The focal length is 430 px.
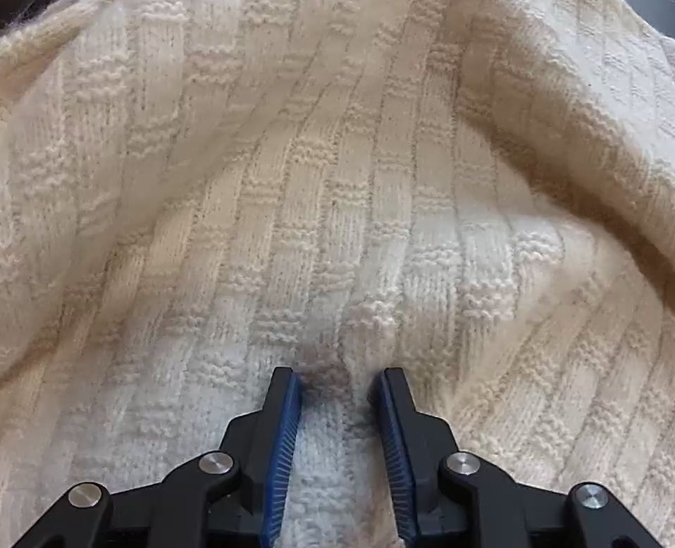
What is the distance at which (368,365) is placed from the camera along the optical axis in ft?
0.412

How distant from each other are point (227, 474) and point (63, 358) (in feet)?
0.323

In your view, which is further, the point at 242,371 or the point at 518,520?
the point at 242,371

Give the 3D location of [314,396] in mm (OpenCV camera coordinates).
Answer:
(-7, 37, 127)

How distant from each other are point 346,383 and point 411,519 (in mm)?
54

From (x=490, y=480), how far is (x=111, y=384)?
120 mm

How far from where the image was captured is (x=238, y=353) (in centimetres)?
13.5

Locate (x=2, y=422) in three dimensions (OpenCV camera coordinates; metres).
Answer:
(-0.128, 0.057, 0.123)

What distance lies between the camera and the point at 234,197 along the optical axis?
0.155m

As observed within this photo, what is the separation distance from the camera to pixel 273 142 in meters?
0.159

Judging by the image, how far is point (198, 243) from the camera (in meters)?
0.150

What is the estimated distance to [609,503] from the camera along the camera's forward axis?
0.068 meters

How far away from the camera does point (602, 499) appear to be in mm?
69

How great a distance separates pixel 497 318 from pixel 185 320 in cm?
10.0

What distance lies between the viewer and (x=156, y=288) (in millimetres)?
144

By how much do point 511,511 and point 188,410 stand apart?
0.317 ft

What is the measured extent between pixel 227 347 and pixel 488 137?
0.436ft

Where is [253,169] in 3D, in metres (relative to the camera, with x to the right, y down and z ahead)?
(-0.031, -0.039, 0.157)

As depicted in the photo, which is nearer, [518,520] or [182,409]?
[518,520]

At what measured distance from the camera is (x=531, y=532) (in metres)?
0.070
